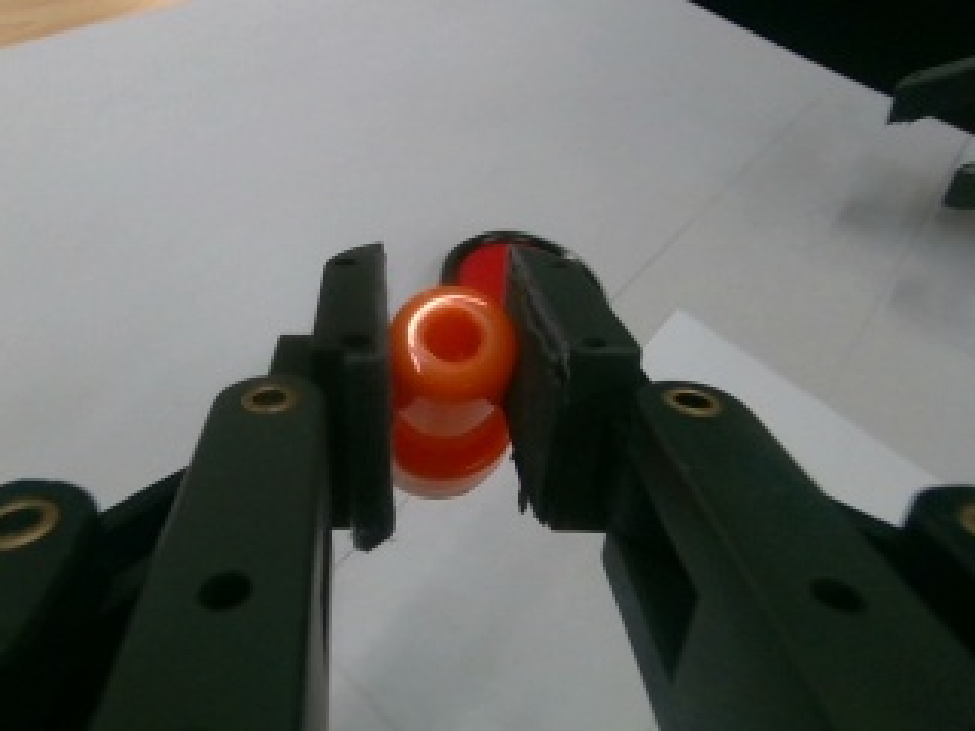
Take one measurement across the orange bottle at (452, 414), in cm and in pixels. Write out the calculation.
Physical size ~ 3.5 cm
Edges: (452, 287), (452, 494)
Apparent size = 494 - 287 = 207 px
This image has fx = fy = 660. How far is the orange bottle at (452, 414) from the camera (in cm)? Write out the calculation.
Depth = focal length * physical size / apparent size = 660 * 3.5 / 207 = 11.2 cm
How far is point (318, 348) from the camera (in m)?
0.084
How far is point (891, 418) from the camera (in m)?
0.270
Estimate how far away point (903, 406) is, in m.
0.275
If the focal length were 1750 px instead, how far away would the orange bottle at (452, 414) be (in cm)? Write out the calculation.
Depth = focal length * physical size / apparent size = 1750 * 3.5 / 207 = 29.6 cm
